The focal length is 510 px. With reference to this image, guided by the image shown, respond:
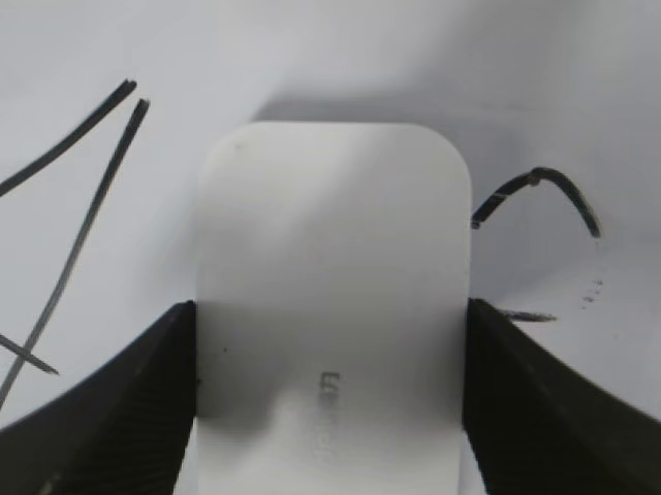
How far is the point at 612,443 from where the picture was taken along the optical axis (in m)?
0.07

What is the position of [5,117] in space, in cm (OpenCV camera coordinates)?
(-9.4, -3.2, 14.7)

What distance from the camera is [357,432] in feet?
0.37

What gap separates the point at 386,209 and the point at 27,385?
5.24 inches

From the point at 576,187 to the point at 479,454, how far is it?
0.271 ft

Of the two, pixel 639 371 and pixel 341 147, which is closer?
pixel 341 147

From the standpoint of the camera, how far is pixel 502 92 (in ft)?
0.47

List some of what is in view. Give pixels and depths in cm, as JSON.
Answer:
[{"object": "short curved black stroke", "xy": [568, 188], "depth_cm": 14.8}, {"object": "eraser", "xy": [331, 237], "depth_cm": 11.3}]

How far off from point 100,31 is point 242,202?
0.07 metres

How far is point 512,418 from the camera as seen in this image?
90 mm

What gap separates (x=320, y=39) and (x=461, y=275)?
3.05 inches

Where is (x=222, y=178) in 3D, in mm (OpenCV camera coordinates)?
(-25, -11, 115)

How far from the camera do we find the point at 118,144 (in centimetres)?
14.8

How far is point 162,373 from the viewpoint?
91mm

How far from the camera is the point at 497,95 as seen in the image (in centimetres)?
14.5

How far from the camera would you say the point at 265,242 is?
0.11 m

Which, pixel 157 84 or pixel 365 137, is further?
pixel 157 84
